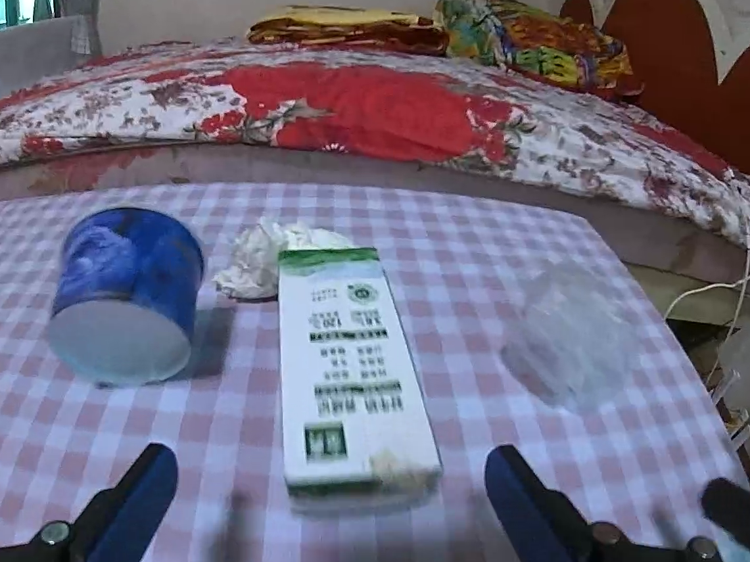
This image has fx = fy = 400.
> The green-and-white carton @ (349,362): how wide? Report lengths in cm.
5.2 cm
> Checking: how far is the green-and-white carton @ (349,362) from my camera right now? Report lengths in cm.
15.7 cm
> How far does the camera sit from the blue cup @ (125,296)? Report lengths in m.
0.142 m
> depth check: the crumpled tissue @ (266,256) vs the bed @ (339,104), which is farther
the bed
